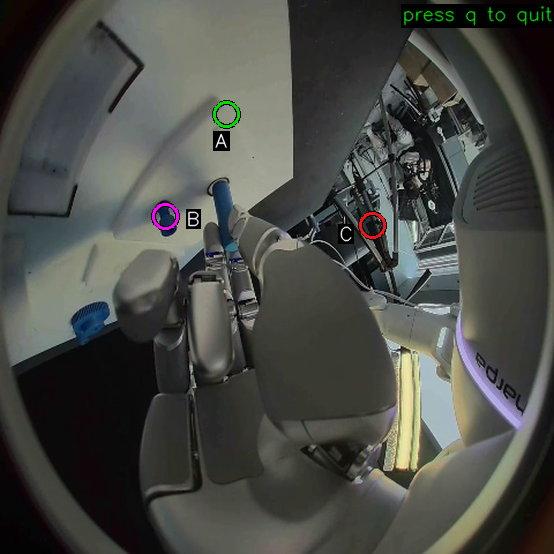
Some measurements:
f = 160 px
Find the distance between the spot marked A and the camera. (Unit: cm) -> Maybe 7.8cm.
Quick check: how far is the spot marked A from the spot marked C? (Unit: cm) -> I get 73.6cm.
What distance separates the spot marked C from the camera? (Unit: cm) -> Somewhere near 61.8cm.
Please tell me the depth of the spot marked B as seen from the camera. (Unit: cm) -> It's about 9.7cm away.
